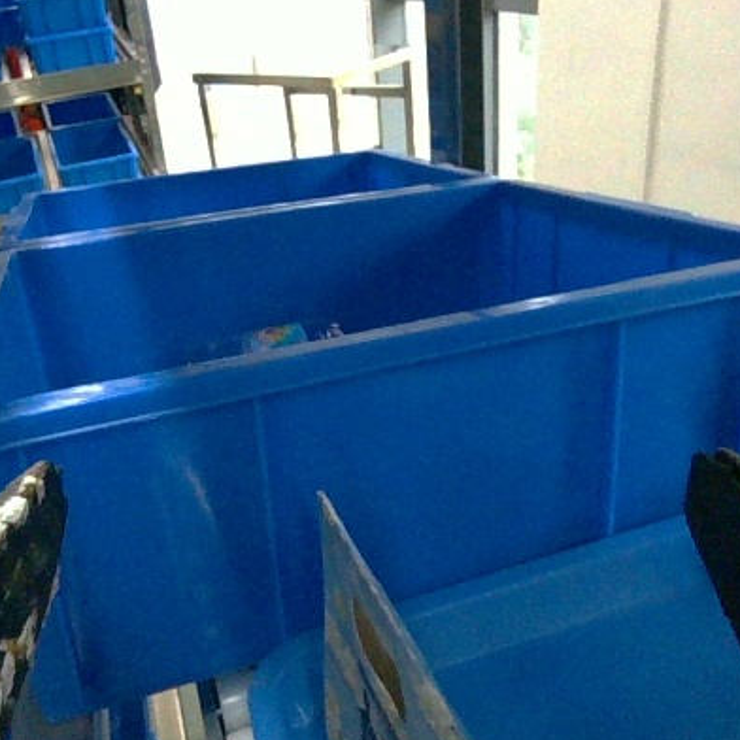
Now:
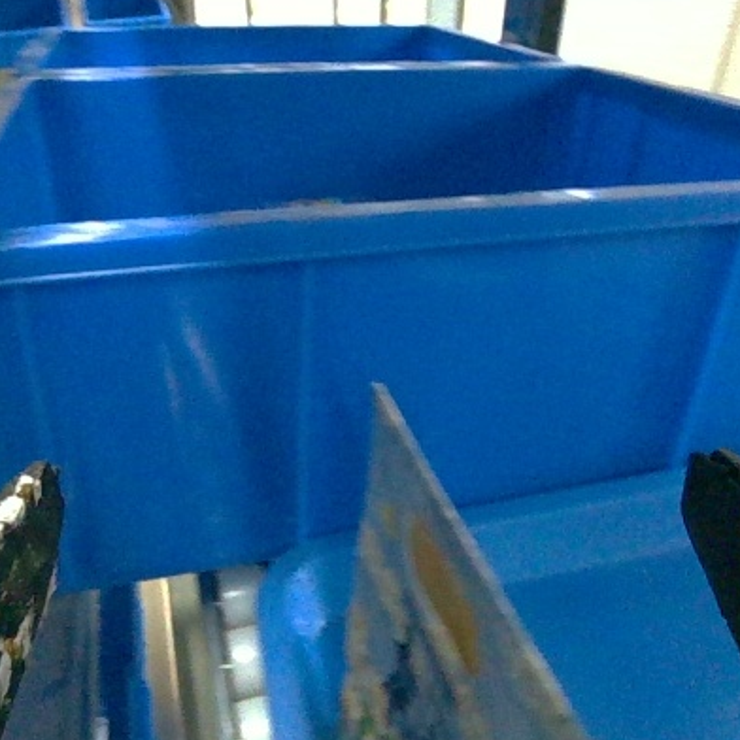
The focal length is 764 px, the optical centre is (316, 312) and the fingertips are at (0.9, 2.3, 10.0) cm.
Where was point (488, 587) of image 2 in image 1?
[403, 643]
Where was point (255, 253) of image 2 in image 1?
[222, 395]
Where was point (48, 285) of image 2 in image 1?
[46, 444]
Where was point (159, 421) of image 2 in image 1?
[155, 551]
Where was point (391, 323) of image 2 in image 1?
[340, 440]
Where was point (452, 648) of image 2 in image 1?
[390, 700]
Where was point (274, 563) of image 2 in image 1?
[262, 664]
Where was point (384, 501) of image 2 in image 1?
[336, 589]
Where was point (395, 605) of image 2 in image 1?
[354, 677]
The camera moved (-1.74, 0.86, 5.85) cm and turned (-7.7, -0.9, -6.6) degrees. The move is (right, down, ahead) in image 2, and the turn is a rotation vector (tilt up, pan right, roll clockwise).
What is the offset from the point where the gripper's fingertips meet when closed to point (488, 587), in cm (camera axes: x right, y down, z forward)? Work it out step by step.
Match in image 1: (403, 643)
Lens distortion: small
With the camera's turn undone = (403, 643) rotated by (7.7, 0.9, 6.6) degrees = (380, 536)
Disparity in x = 380 - 488 = -108 px
Pixels from centre = 380 - 316 = 64 px
Depth = (focal length * move right - pixels from centre * move ahead) / disparity = (764 * (-1.74) - 64 * 5.85) / (-108) = (-1329.36 - 374.4) / (-108) = -1703.76 / (-108) = 15.8 cm
Right of the camera = (x - centre x) * depth / focal length = (488 - 316) * 15.8 / 764 = 3.6 cm
Down from the camera = (y - centre y) * depth / focal length = (587 - 312) * 15.8 / 764 = 5.7 cm
Offset = (right, down, depth) - fingertips = (3.6, 5.7, 15.8) - (0.9, 2.3, 10.0) = (2.7, 3.4, 5.8) cm
Between the fingers? no
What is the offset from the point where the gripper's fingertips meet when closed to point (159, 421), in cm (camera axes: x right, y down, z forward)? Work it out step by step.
Match in image 1: (155, 551)
Lens distortion: small, but the shift is too small to rely on once the turn is undone
Depth: about 29.0 cm
Right of the camera = (x - centre x) * depth / focal length = (159 - 316) * 29.0 / 764 = -6.0 cm
Down from the camera = (y - centre y) * depth / focal length = (421 - 312) * 29.0 / 764 = 4.1 cm
Offset = (right, down, depth) - fingertips = (-6.0, 4.1, 29.0) - (0.9, 2.3, 10.0) = (-6.9, 1.8, 19.0) cm
Between the fingers? no
